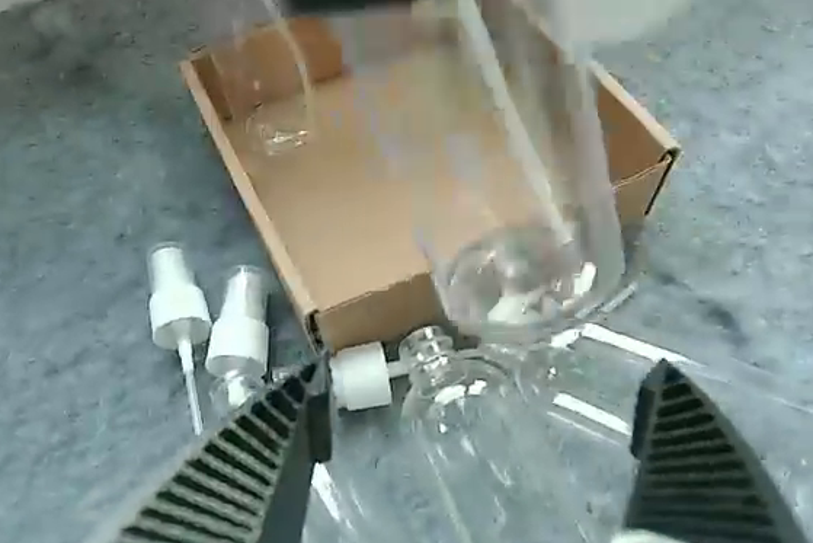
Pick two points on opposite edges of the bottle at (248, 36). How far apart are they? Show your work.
True span ≈ 2.8 cm
Opposite edges: (222, 46), (288, 23)
Span in the image = √((288 − 222)² + (46 − 23)²) = 70 px
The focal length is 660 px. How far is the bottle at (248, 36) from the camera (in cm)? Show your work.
Depth = focal length × true span ÷ span in the image = 660 × 2.8 ÷ 70 = 26.4 cm
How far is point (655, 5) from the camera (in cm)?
34.7
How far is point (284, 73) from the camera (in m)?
0.290
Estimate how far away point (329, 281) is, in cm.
27.1
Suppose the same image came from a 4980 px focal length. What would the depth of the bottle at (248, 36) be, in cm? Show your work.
Depth = focal length × true span ÷ span in the image = 4980 × 2.8 ÷ 70 = 199.2 cm
